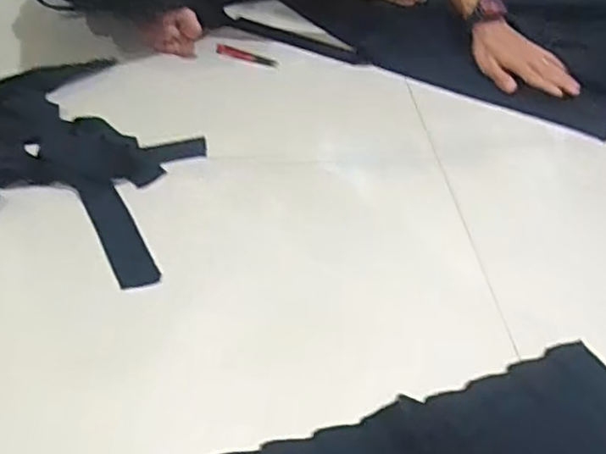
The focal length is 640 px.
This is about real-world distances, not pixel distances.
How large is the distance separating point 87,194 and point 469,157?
1.764 ft

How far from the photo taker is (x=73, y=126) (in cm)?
87.1

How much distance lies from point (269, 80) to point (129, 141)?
268mm

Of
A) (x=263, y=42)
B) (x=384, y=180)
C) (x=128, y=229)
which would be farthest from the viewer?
(x=263, y=42)

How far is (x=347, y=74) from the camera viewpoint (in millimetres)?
1022

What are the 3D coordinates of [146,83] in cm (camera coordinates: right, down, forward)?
(-23.6, -21.6, 96.6)

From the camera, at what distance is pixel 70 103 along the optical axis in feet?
3.015

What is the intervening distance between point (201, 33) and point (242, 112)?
163 mm

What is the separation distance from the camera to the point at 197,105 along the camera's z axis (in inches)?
37.71

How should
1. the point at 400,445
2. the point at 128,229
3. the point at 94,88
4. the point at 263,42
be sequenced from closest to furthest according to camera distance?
the point at 400,445, the point at 128,229, the point at 94,88, the point at 263,42

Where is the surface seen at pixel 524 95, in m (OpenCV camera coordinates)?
(0.332, -0.198, 0.963)

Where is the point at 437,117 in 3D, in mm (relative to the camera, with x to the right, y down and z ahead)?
(199, -162, 950)

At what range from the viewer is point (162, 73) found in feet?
3.249

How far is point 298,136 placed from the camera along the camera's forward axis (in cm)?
96.0

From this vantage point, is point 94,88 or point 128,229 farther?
point 94,88

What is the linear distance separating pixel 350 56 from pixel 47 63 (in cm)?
48.2

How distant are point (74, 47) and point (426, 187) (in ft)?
2.038

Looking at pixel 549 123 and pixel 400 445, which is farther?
pixel 549 123

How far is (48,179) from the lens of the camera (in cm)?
79.8

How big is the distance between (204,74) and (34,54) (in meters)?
0.282

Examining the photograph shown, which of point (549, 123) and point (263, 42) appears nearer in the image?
point (549, 123)

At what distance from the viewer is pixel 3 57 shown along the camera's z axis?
103.2 centimetres

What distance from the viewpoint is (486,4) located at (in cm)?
101.3
